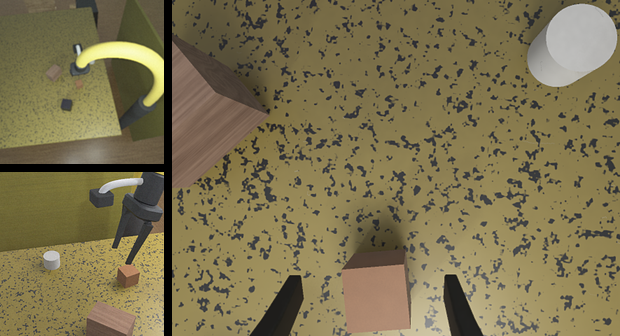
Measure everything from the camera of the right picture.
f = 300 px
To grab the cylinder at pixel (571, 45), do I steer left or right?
Right.

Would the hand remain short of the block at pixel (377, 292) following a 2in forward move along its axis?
No.

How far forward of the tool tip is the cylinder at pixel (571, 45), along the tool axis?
8.6cm.

